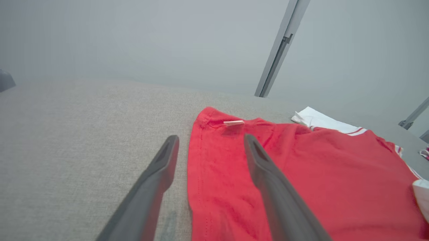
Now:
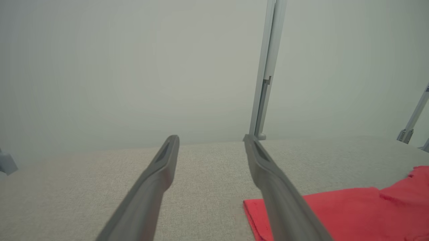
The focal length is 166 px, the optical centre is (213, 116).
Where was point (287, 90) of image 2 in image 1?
[304, 55]
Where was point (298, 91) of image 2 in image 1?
[315, 58]
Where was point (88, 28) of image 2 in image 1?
out of view
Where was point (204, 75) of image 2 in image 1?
[222, 19]
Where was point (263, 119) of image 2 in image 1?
[272, 81]
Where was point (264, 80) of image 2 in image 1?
[284, 38]
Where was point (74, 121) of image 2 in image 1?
[79, 46]
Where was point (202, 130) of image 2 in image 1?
[209, 81]
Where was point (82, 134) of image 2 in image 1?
[86, 62]
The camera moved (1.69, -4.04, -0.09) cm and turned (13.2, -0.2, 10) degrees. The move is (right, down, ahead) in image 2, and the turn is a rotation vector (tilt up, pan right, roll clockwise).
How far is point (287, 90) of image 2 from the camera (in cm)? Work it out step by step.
Same point in image 1: (304, 55)
Lens distortion: small
Corrected for the turn = (304, 55) rotated by (-13.2, 0.2, -10) degrees = (291, 82)
Parallax in y = 82 - 90 = -8 px, too small to triangulate
Estimated depth ≈ 68.1 cm
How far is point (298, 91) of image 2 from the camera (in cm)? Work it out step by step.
Same point in image 1: (315, 58)
Lens distortion: small
Corrected for the turn = (315, 58) rotated by (-13.2, 0.2, -10) degrees = (302, 83)
Parallax in y = 83 - 91 = -8 px, too small to triangulate
Estimated depth ≈ 68.9 cm
